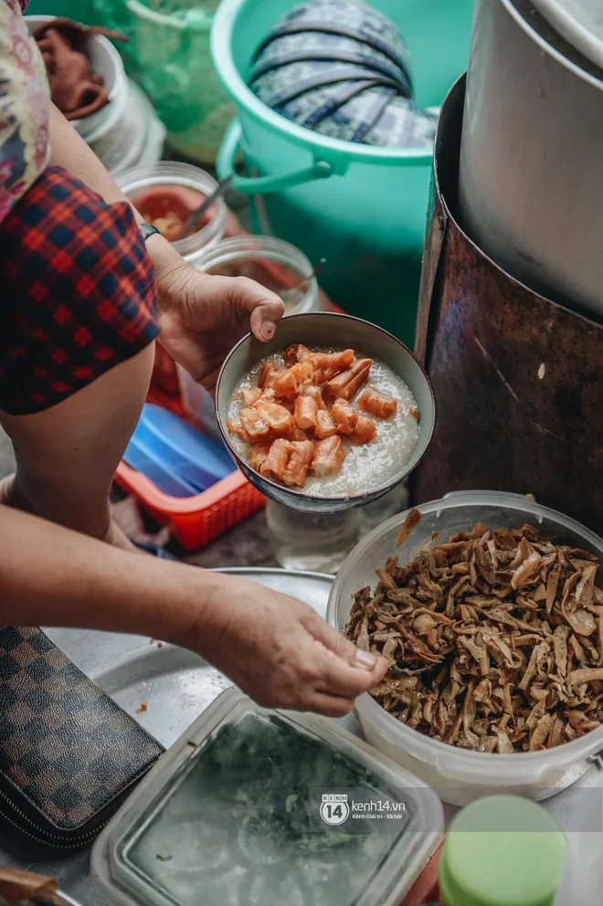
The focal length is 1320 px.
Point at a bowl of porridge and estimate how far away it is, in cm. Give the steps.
Location: (325, 411)
Edge pixels: (216, 402), (433, 420)
Apparent size = sqrt((433 - 216)^2 + (420 - 402)^2) = 218 px
True size ≈ 15.0 cm
Depth = focal length * true size / apparent size = 1320 * 15.0 / 218 = 90.8 cm
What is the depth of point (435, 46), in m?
1.251
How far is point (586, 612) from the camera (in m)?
0.857
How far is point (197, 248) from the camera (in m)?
1.188
